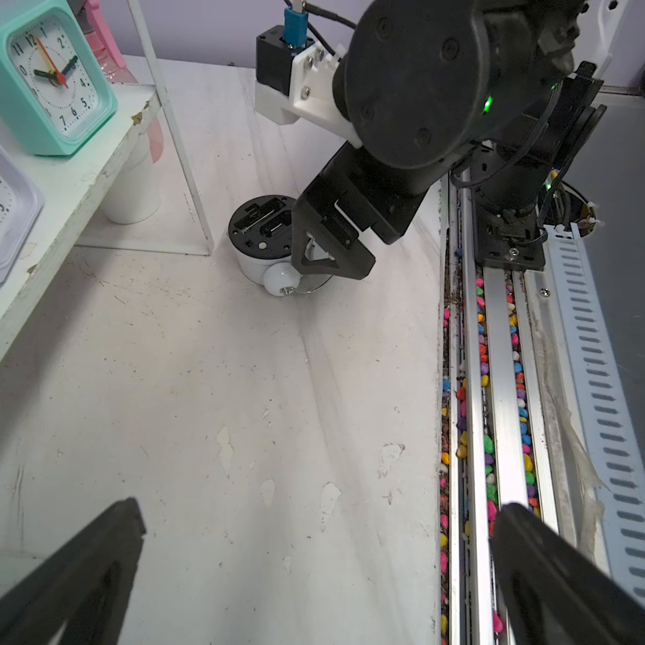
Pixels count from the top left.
Which direction, left or right, aligns the end effector with the pebble-filled rail near (486,383)?
Right
How far forward must the end effector still travel before its fingertips come level with the pebble-filled rail near (486,383)? Answer in meters.
About 0.205 meters
